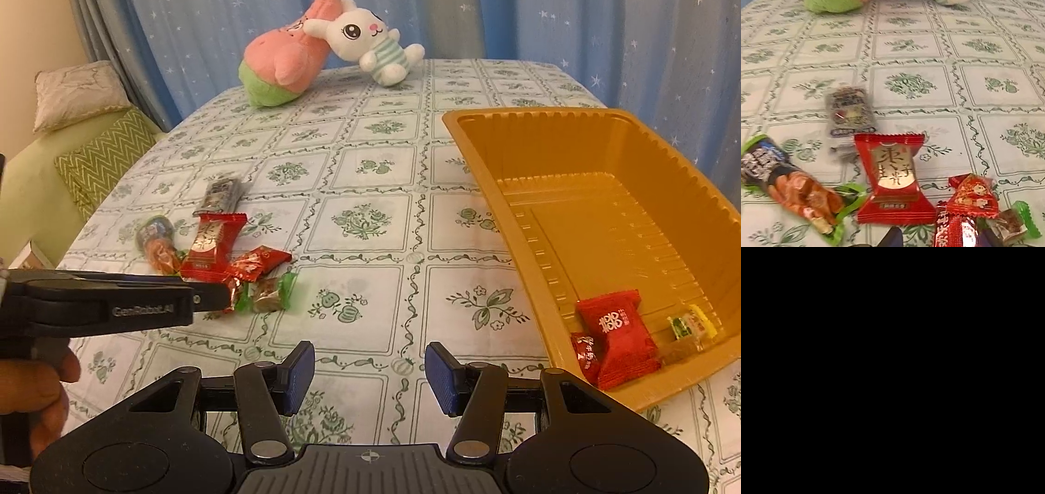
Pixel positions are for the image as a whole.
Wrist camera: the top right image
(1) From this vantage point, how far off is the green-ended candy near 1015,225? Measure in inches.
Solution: 6.4 inches
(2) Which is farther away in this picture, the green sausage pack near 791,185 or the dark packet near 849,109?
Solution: The dark packet
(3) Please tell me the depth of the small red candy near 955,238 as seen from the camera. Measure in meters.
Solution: 0.156 meters
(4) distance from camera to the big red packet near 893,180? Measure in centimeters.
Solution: 17.6 centimeters
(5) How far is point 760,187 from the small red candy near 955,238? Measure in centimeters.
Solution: 13.9 centimeters
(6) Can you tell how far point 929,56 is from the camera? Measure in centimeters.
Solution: 34.0 centimeters
